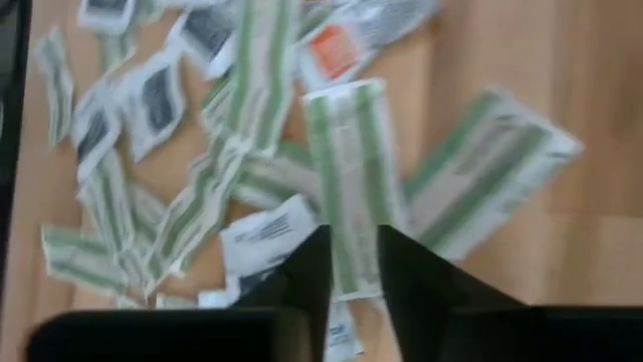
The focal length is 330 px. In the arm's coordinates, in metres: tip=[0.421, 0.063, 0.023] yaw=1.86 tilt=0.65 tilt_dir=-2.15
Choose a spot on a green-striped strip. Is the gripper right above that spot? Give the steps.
Green-striped strip: at (350, 172)
Spot straight below the gripper: (379, 234)
Error right in the image: about -0.012 m
Error up in the image: about 0.026 m
Image right, in the arm's axes = (cos(yaw), sin(yaw)) = (cos(1.86), sin(1.86)) = (-0.285, 0.958)
Image up, in the arm's axes = (-sin(yaw), cos(yaw)) = (-0.958, -0.285)
Move = error right * image right + error up * image up = -0.012 * (-0.285, 0.958) + 0.026 * (-0.958, -0.285) = (-0.021, -0.019) m
New position = tip + move = (0.421, 0.063) + (-0.021, -0.019) = (0.400, 0.044) m
Length of the move = sqrt((-0.021)^2 + (-0.019)^2) = 0.028 m
Lined up (within 0.02 m)? 0.028 >= 0.02, so no
